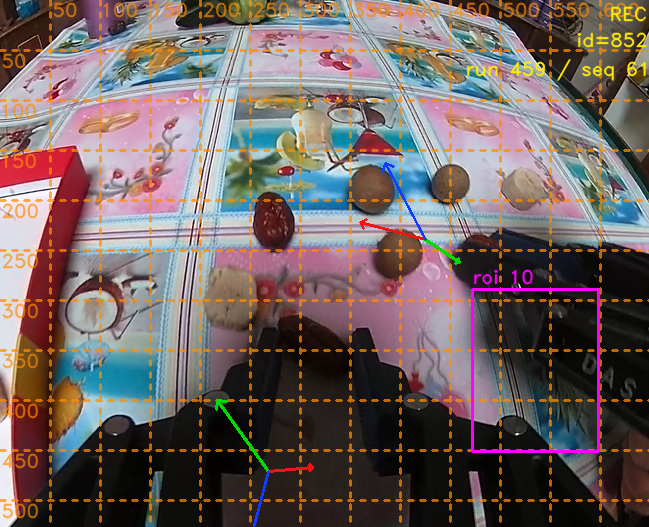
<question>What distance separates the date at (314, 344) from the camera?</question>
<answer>11.9 cm</answer>
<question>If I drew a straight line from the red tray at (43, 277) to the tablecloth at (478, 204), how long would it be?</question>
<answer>23.8 cm</answer>
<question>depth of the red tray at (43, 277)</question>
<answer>10.6 cm</answer>
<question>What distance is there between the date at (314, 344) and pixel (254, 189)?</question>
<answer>9.3 cm</answer>
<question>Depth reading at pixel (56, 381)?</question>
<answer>10.3 cm</answer>
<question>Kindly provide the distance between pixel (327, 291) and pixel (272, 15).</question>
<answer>39.0 cm</answer>
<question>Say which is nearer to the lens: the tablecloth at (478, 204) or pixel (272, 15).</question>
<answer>the tablecloth at (478, 204)</answer>
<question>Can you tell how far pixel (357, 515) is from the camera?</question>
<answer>9.6 cm</answer>
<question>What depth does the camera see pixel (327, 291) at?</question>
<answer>14.5 cm</answer>
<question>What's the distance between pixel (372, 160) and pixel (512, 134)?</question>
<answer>15.7 cm</answer>
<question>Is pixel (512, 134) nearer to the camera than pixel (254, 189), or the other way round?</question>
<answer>pixel (254, 189)</answer>
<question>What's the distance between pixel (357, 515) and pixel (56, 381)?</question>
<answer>13.6 cm</answer>
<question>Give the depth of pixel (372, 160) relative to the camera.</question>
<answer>19.5 cm</answer>
